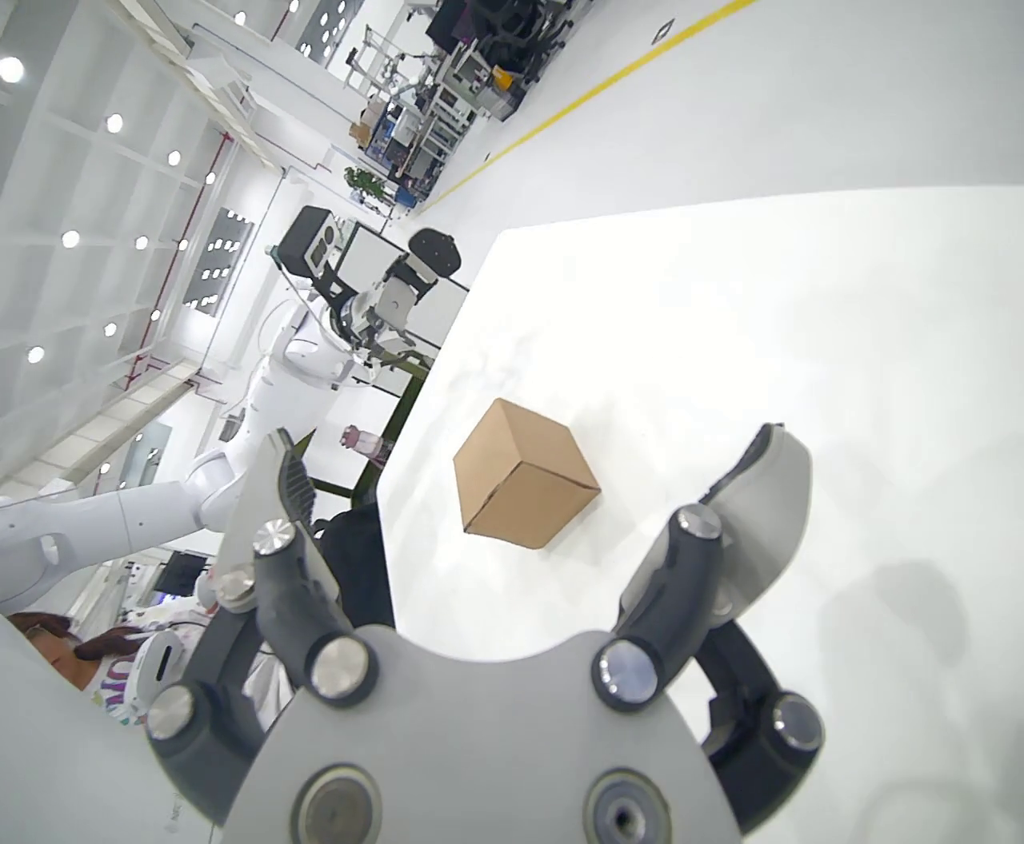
the plain brown cardboard carton located at (524, 479) width (real) - 0.11 m.
